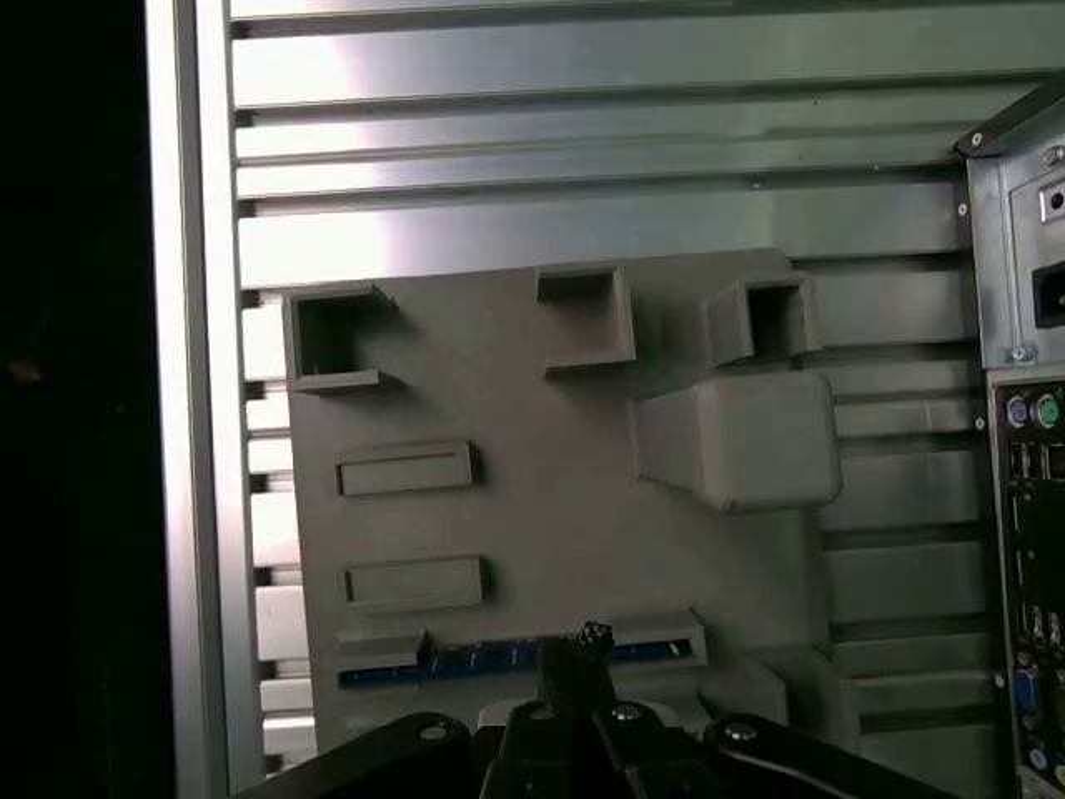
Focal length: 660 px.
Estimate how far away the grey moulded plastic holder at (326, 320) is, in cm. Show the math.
Real span: about 3.9 cm
Opposite edges: (339, 285), (347, 393)
Apparent span = sqrt((347 - 339)^2 + (393 - 285)^2) = 108 px
Depth = focal length * real span / apparent span = 660 * 3.9 / 108 = 23.8 cm
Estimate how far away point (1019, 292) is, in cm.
27.1
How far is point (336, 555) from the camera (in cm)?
27.3
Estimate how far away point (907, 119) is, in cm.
28.8
